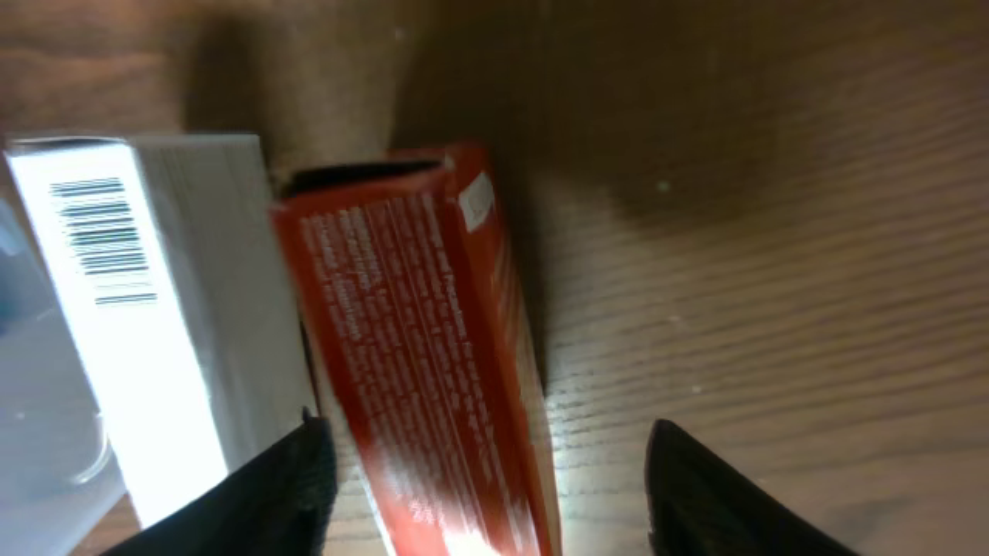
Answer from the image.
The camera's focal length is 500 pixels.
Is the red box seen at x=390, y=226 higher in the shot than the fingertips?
Yes
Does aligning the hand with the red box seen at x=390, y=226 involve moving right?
No
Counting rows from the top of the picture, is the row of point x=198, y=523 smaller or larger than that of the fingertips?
Larger
